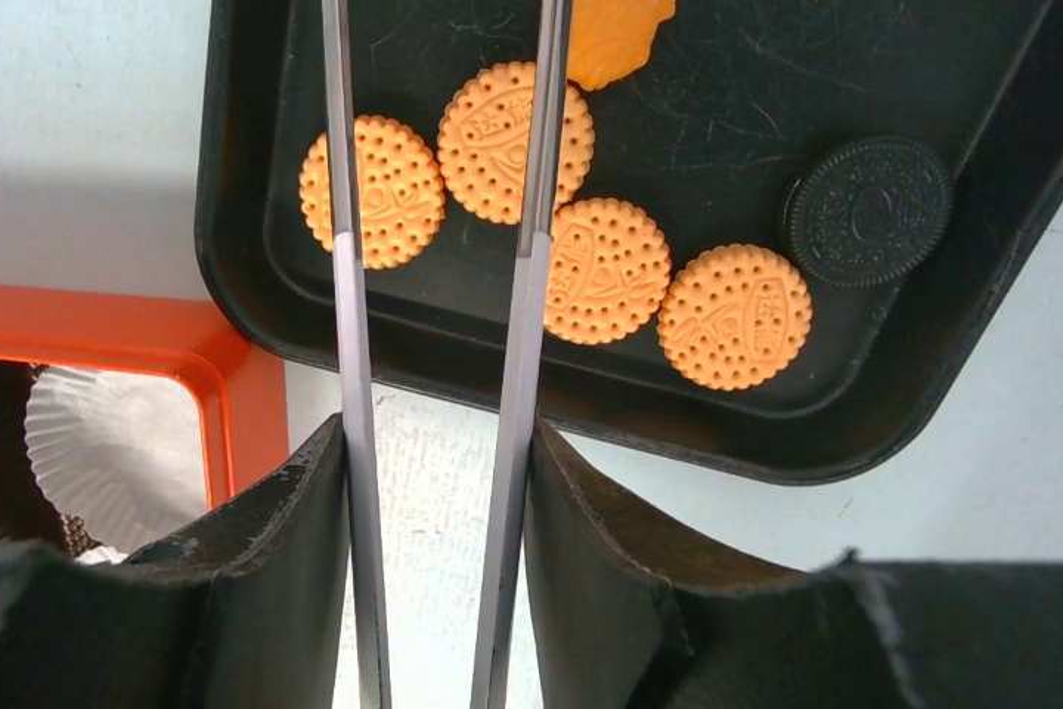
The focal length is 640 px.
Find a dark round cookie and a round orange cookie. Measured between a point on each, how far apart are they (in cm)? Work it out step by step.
Dark round cookie: at (868, 206), depth ≈ 18.7 cm
Round orange cookie: at (737, 310), depth ≈ 20.4 cm
Gap across the image ≈ 4.4 cm
Depth gap = 20.4 - 18.7 = 1.7 cm
Straight-line distance = sqrt(gap across the image^2 + depth gap^2) = sqrt(4.4^2 + 1.7^2) = 4.7 cm
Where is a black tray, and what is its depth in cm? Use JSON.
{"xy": [772, 80], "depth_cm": 18.9}
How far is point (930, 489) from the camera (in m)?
0.231
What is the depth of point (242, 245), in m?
0.216
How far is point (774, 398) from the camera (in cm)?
22.4
